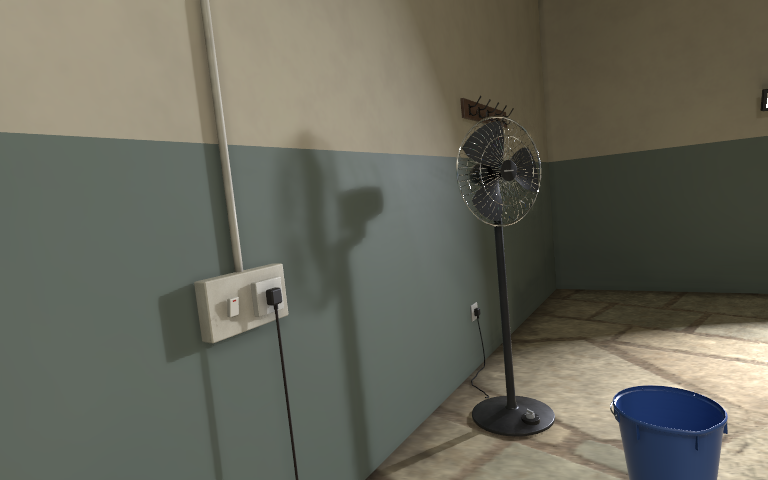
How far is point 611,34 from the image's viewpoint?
3.541 m

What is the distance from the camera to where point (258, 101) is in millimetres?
1203

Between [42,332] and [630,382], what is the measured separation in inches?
85.97

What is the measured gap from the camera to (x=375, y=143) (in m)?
1.666

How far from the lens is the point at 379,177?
1.681 m

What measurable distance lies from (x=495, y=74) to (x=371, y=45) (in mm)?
1402

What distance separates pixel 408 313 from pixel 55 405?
1229 mm

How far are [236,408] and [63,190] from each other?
2.022 ft

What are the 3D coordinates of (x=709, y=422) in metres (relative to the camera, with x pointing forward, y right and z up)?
(1.326, 0.942, -0.528)

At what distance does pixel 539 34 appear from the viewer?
3797 millimetres

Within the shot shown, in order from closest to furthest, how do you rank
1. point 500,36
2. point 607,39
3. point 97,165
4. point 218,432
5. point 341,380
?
point 97,165 < point 218,432 < point 341,380 < point 500,36 < point 607,39

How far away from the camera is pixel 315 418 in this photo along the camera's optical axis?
1347mm

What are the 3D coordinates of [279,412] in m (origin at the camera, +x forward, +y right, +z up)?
(1.229, -0.280, -0.462)

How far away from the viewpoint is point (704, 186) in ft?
10.995

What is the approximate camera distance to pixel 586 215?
149.74 inches

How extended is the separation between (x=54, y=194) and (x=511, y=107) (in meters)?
2.806

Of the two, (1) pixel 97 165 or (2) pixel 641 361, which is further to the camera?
(2) pixel 641 361

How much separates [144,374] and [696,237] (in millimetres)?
3769

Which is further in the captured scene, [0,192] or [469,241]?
[469,241]

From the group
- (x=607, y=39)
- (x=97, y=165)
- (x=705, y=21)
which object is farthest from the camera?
(x=607, y=39)

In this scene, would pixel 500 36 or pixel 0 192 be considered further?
pixel 500 36

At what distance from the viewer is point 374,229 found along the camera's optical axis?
164.2 centimetres

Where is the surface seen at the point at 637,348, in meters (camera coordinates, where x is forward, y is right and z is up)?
(2.463, 1.362, -0.583)
